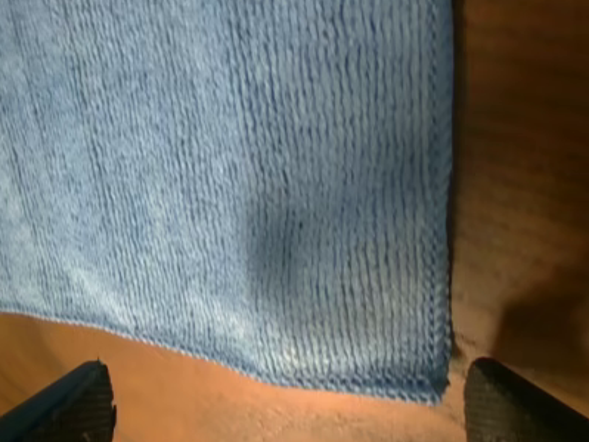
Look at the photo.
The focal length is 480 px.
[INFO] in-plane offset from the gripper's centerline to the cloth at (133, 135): 0.04 m to the left, 0.04 m up
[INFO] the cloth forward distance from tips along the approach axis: 0.06 m
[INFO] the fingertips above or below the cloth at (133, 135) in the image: below
